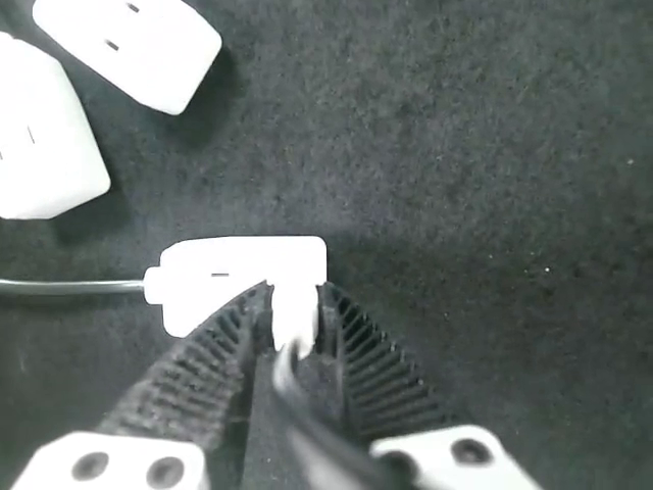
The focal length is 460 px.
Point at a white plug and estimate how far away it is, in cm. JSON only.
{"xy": [53, 170], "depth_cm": 14.1}
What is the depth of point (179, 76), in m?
0.135
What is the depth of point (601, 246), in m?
0.140
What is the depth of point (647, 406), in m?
0.144
